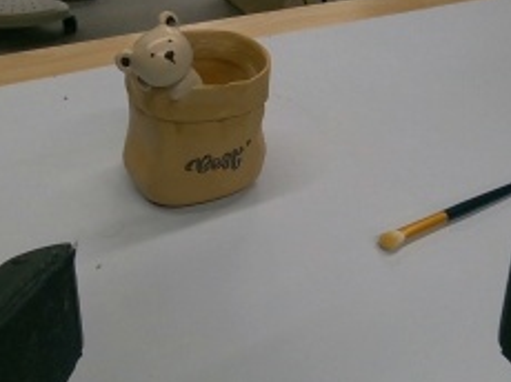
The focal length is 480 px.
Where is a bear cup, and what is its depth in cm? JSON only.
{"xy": [196, 141], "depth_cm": 25.4}
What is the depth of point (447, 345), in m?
0.234
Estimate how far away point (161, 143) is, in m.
0.255
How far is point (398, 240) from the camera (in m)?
0.273
